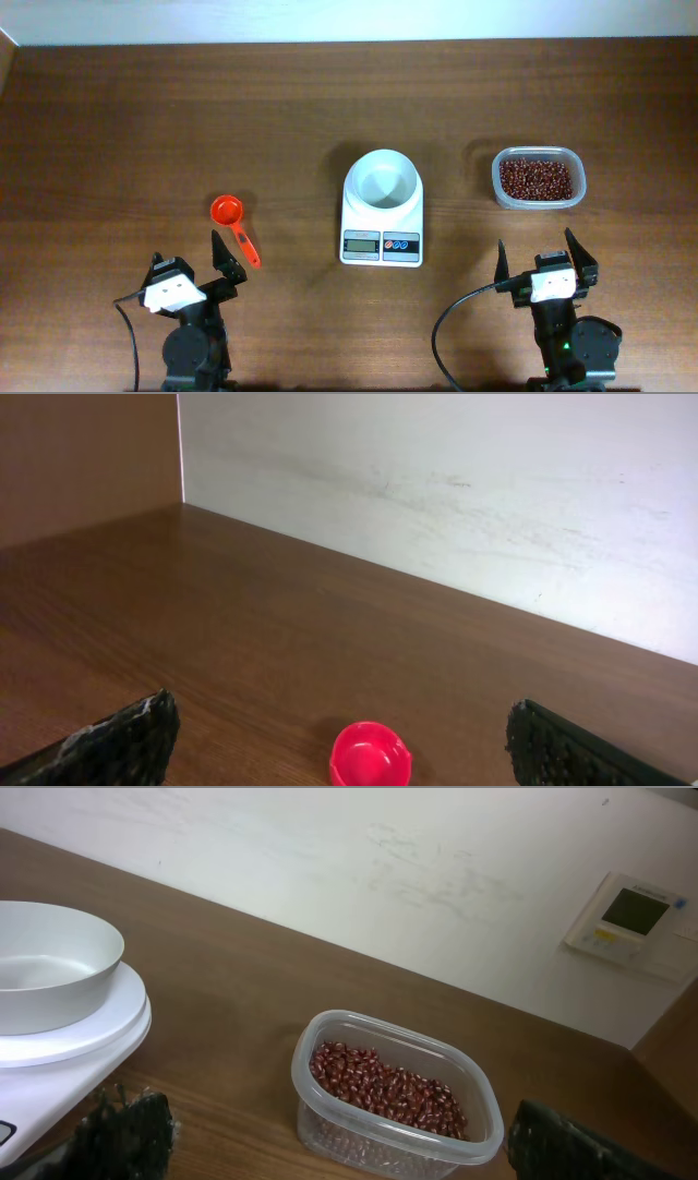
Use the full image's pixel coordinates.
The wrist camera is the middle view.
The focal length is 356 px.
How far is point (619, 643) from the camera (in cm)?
55.9
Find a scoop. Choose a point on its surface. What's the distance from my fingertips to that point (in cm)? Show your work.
Where the fingertips would meet: pixel (346, 715), depth ≈ 9.5 cm
Scoop: pixel (371, 756), depth ≈ 27.8 cm
Ahead = object depth - fingertip depth = 27.8 - 9.5 = 18.3 cm
Right of the fingertips ≈ 1.8 cm
Down from the fingertips ≈ 9.8 cm
Distance = √(ahead² + right² + down²) = √(18.3² + 1.8² + 9.8²) = 20.8 cm
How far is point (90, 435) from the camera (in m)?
0.525
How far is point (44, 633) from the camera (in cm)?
33.8
